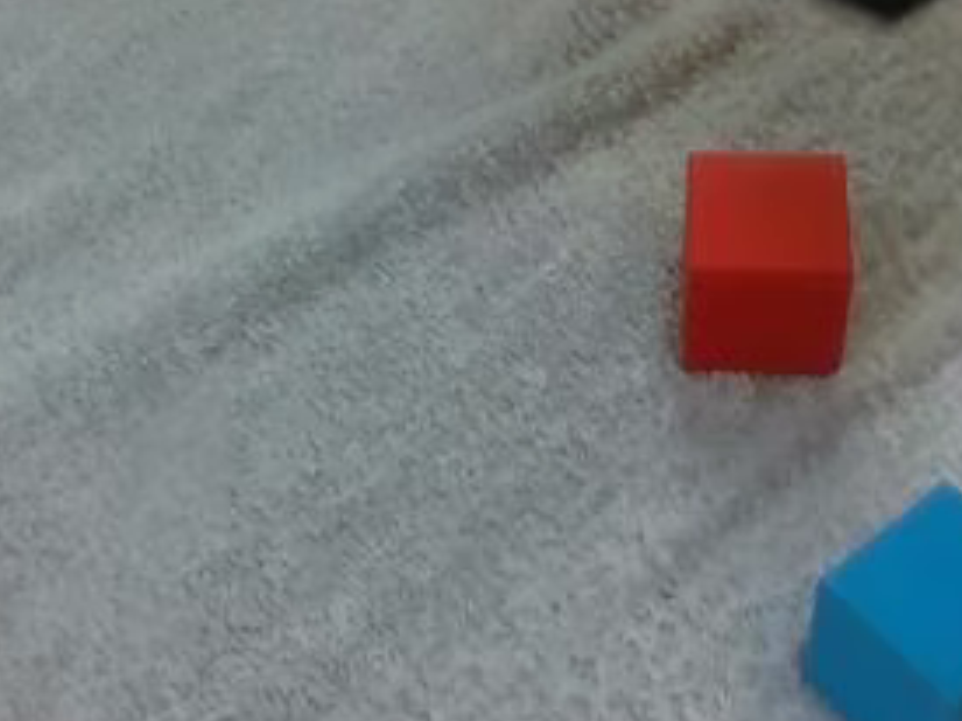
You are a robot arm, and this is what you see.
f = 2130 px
What's the grasp width for the red cube at (767, 260) in m?
In reality, the red cube at (767, 260) is 0.042 m wide.
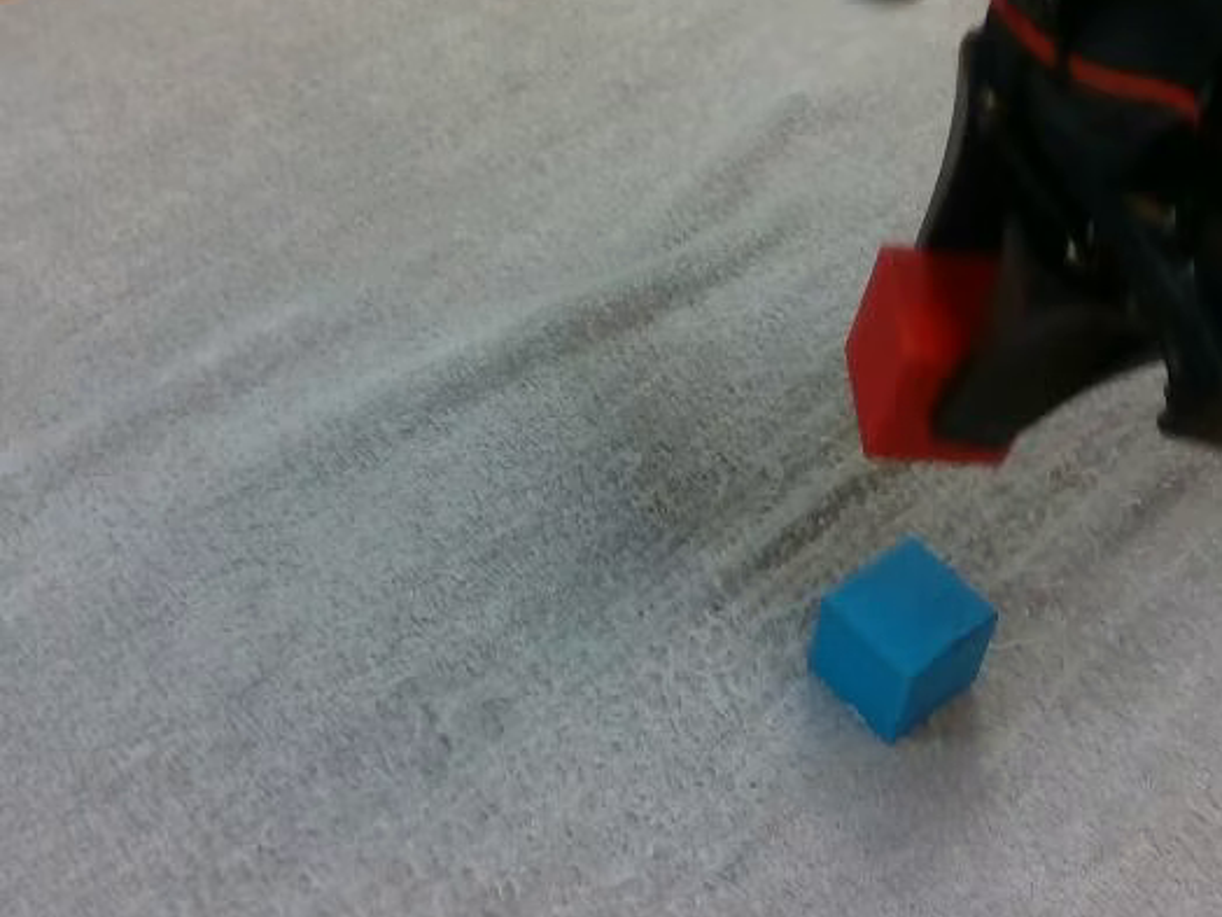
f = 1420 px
What's the grasp width for the blue cube at (903, 638) in m?
In reality, the blue cube at (903, 638) is 0.058 m wide.
